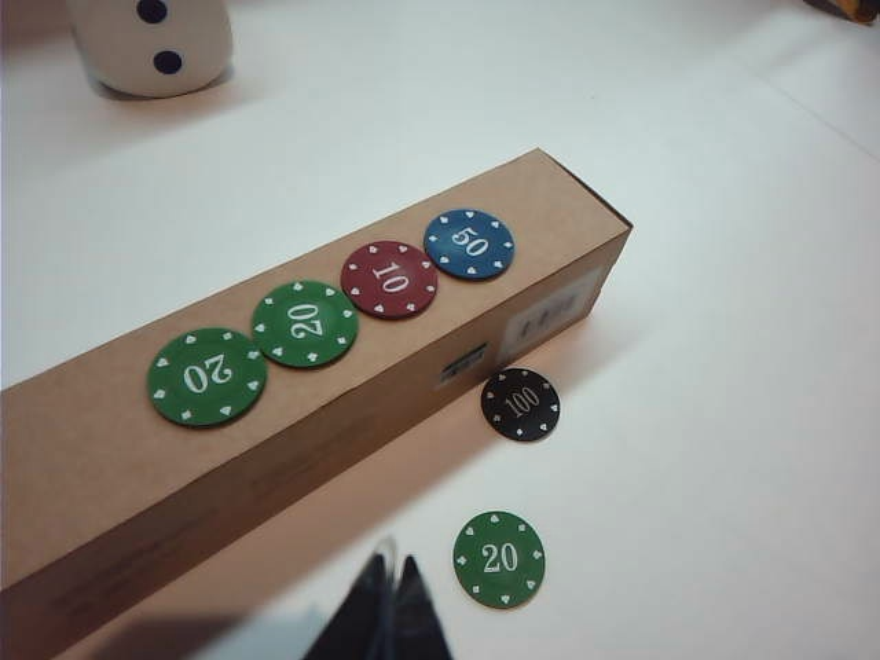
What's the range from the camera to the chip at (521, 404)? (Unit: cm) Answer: 30
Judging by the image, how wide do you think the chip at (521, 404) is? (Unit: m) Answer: 0.04
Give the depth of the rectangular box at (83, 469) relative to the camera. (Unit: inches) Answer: 8
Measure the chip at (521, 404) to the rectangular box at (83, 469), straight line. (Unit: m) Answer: 0.18
